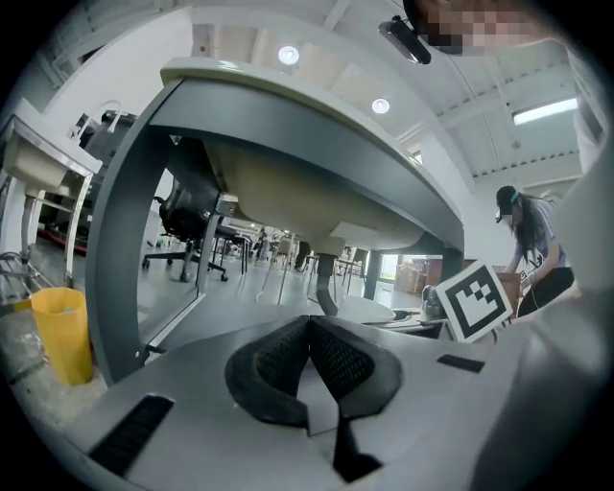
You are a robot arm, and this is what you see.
sensor-to-pixel 374,218 distance: 9.2 in
sensor-to-pixel 300,207 distance: 8.9 in
sensor-to-pixel 422,151 distance: 124.8 in
sensor-to-pixel 194,331 distance: 7.9 in
sensor-to-pixel 209,148 distance: 8.0 in
